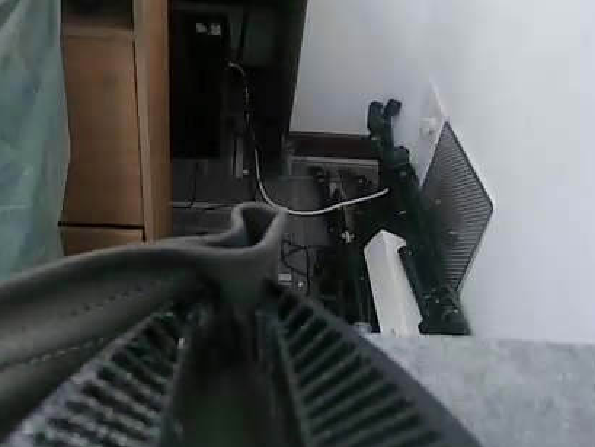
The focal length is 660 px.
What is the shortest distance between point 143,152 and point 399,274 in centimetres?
56.8

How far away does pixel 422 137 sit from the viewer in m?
1.506

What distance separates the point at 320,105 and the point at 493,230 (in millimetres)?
856

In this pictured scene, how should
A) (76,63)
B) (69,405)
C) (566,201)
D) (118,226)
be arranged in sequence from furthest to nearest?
(118,226), (76,63), (566,201), (69,405)

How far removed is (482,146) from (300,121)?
807 mm

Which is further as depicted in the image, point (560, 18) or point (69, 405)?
point (560, 18)

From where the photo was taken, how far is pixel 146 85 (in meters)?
1.093

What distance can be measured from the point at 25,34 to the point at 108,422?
86.8 cm

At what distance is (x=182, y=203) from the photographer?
1.691 m

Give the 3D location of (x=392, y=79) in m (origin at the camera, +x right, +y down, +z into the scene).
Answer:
(0.250, -0.381, 1.744)

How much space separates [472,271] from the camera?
1.175 meters

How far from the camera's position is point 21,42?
33.31 inches

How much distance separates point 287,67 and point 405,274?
71.9cm

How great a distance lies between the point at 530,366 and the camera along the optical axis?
44.6cm

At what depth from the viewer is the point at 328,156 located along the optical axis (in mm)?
1886

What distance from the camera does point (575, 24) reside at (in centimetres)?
88.1

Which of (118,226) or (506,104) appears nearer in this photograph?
(506,104)

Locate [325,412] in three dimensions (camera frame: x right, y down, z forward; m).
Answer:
(0.004, 0.027, 0.097)

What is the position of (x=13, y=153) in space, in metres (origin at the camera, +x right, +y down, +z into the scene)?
(-0.400, -0.098, 0.922)

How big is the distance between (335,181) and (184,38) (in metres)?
0.545

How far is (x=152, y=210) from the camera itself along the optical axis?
1269 millimetres

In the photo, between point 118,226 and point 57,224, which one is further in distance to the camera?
point 118,226

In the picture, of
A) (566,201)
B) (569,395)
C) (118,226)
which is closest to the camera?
(569,395)
